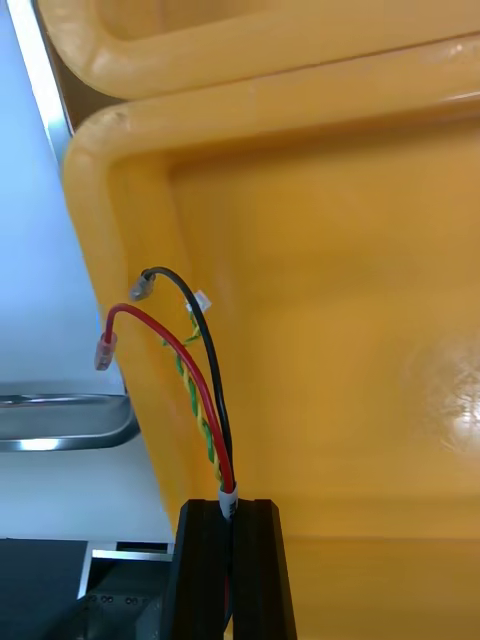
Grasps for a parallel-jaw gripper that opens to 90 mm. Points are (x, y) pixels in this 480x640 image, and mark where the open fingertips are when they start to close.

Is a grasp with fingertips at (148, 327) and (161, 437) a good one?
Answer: No

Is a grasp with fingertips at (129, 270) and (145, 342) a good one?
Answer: Yes

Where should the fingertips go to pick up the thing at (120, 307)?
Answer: [[125, 271], [148, 337]]

